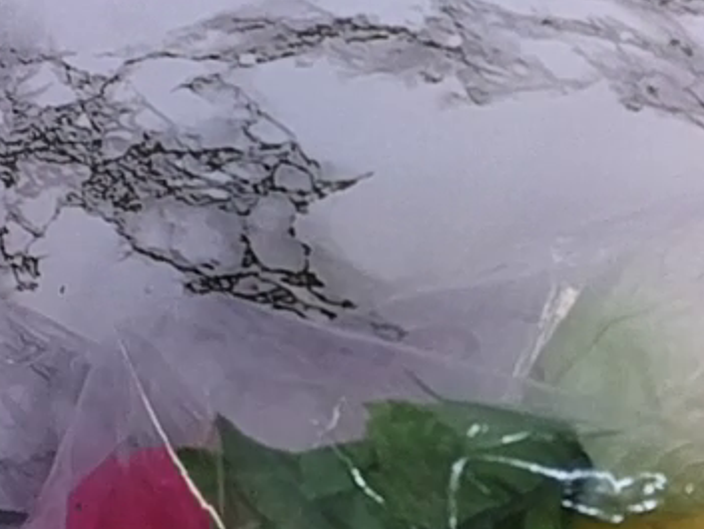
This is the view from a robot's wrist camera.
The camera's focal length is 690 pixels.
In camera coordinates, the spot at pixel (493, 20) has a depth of 8.1 in.
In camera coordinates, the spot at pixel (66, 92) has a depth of 8.9 in.
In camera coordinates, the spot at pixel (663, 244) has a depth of 6.8 in.
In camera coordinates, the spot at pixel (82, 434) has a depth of 7.1 in.
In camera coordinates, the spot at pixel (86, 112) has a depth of 8.7 in.
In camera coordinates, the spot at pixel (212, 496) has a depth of 4.2 in.
